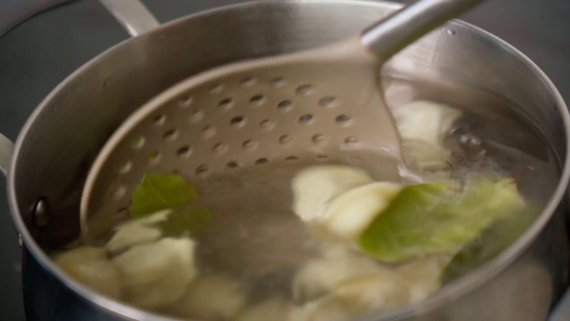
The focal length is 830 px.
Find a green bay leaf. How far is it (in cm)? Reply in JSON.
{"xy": [437, 219], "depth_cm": 30.1}
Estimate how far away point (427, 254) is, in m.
0.292
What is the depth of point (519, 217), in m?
0.290
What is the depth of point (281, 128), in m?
0.353
